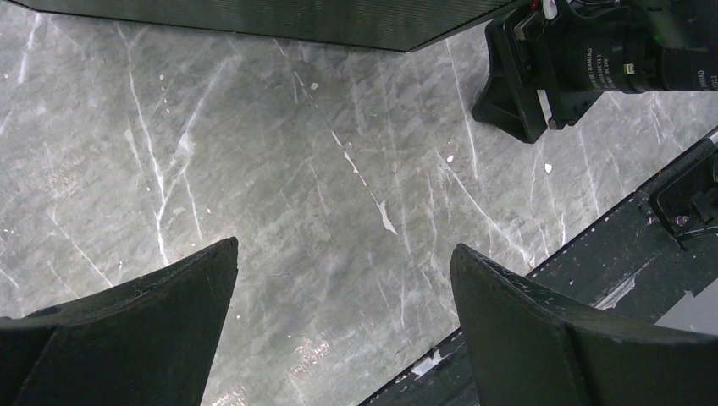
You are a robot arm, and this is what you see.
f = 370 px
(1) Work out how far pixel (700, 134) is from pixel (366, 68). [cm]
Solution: 39.1
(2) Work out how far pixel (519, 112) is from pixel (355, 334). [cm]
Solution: 22.3
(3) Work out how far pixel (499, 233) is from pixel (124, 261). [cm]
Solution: 32.6
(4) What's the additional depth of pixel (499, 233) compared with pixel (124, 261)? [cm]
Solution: 6.5
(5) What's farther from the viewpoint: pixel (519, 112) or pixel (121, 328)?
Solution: pixel (519, 112)
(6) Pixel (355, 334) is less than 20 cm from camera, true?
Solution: no
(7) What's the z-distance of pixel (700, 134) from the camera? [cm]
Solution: 41.1
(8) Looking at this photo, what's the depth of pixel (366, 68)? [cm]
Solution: 34.1
